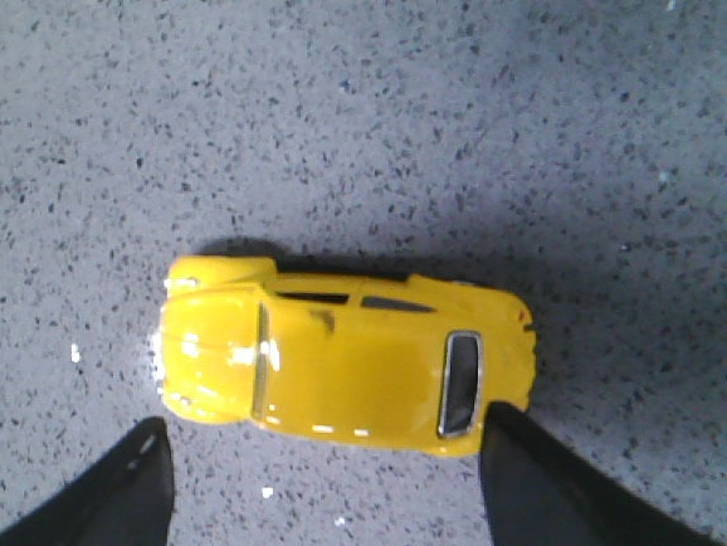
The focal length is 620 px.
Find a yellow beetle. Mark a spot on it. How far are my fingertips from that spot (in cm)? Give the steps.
Where the fingertips would meet: pixel (336, 457), depth ≈ 11.7 cm
Yellow beetle: pixel (365, 361), depth ≈ 15.2 cm
Ahead = object depth - fingertip depth = 15.2 - 11.7 = 3.5 cm
Right of the fingertips ≈ 0.8 cm
Down from the fingertips ≈ -1.4 cm
Straight-line distance = √(ahead² + right² + down²) = √(3.5² + 0.8² + (-1.4)²) = 3.9 cm
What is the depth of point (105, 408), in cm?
20.3
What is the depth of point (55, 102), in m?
0.195
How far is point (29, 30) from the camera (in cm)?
19.4
